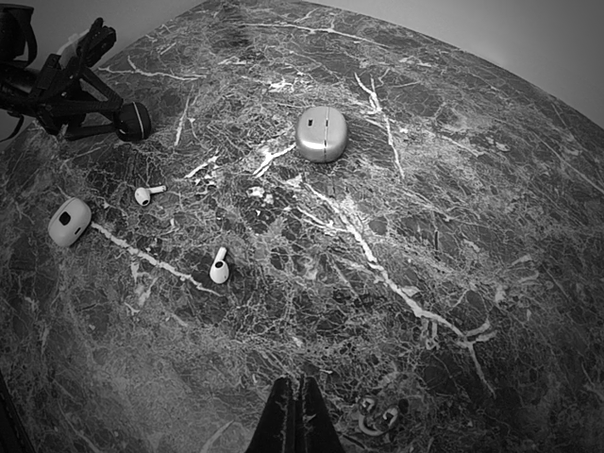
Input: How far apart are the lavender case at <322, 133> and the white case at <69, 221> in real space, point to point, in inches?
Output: 10.4 inches
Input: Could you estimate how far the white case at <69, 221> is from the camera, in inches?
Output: 10.8 inches
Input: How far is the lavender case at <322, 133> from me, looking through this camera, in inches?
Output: 11.0 inches
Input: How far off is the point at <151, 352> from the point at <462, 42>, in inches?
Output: 22.1 inches
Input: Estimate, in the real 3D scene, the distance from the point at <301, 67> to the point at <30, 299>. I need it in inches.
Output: 16.6 inches
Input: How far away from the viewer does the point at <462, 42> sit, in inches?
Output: 15.5 inches
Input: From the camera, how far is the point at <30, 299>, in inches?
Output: 10.2 inches
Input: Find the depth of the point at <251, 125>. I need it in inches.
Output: 13.2 inches
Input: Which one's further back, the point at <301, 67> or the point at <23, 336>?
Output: the point at <301, 67>
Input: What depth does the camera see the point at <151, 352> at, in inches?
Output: 8.8 inches
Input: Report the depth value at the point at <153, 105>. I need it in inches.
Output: 15.2 inches
